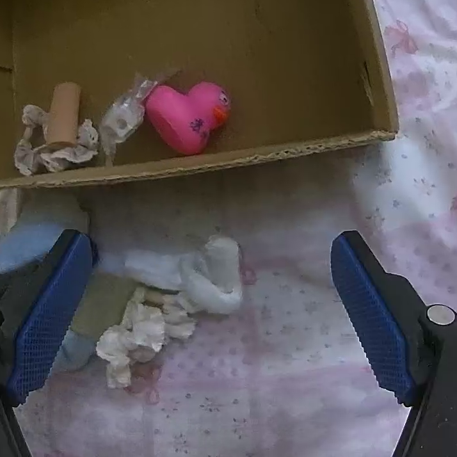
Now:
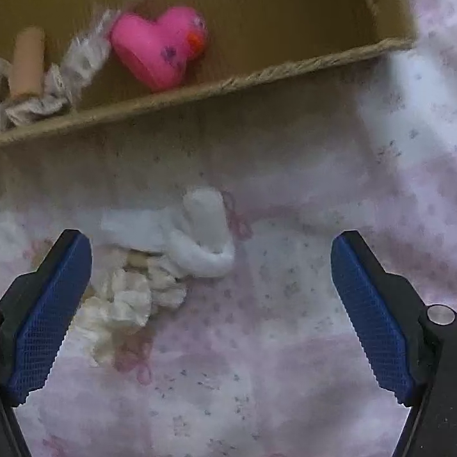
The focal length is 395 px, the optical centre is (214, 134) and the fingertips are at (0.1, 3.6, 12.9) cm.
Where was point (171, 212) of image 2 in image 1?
[190, 257]
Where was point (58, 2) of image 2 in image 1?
[95, 61]
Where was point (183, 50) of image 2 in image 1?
[208, 121]
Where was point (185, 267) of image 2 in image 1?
[200, 304]
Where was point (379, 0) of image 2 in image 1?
[374, 94]
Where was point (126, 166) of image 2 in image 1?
[150, 216]
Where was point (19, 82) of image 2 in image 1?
[56, 131]
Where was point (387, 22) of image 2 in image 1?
[379, 115]
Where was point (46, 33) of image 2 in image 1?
[82, 89]
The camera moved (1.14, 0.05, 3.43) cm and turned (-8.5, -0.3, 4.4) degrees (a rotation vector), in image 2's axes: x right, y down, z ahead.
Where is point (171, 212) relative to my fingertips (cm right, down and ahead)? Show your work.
Match in image 1: (190, 257)
Lens distortion: small
With the camera's turn undone = (190, 257) rotated by (8.5, 0.3, -4.4) degrees = (200, 196)
Parallax in x = 200 - 171 = 29 px
Pixels from centre = 200 - 214 = -14 px
Depth = (focal length * move right - pixels from centre * move ahead) / parallax = (395 * 1.14 - (-14) * 3.43) / 29 = (450.3 - (-48.02)) / 29 = 498.32 / 29 = 17.2 cm
Right of the camera = (x - centre x) * depth / focal length = (171 - 214) * 17.2 / 395 = -1.9 cm
Down from the camera = (y - centre y) * depth / focal length = (212 - 134) * 17.2 / 395 = 3.4 cm
Offset = (right, down, depth) - fingertips = (-1.9, 3.4, 17.2) - (0.1, 3.6, 12.9) = (-2.0, -0.2, 4.3) cm
Is that point where the fingertips would close? no
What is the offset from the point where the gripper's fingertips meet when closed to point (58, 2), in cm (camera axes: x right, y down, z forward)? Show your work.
Match in image 1: (95, 61)
Lens distortion: too large to triangulate
Estimated depth: about 23.5 cm
Right of the camera: about -10.2 cm
Down from the camera: about -8.7 cm
Offset = (right, down, depth) - fingertips = (-10.2, -8.7, 23.5) - (0.1, 3.6, 12.9) = (-10.3, -12.3, 10.6) cm
Is that point where the fingertips would close? no
